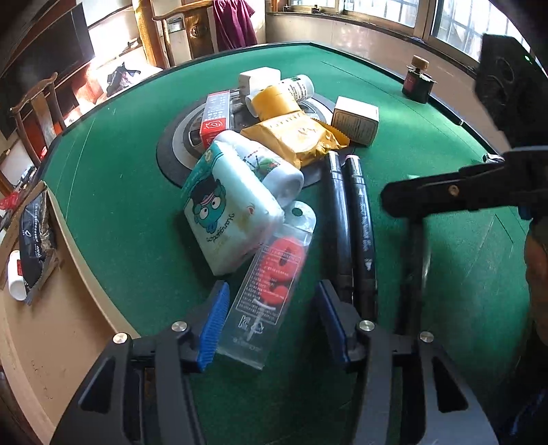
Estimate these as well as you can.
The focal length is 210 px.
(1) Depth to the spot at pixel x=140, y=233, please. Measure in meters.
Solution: 0.151 m.
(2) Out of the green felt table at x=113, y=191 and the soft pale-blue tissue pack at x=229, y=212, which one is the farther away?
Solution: The green felt table.
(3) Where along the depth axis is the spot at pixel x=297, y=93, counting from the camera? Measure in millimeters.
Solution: 204 mm.
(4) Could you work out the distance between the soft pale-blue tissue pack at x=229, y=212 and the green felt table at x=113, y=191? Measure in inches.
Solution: 6.5 in.
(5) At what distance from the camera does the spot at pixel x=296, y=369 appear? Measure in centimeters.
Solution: 10.4 cm.
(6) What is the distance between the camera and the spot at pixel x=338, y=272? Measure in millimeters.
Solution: 125 mm.
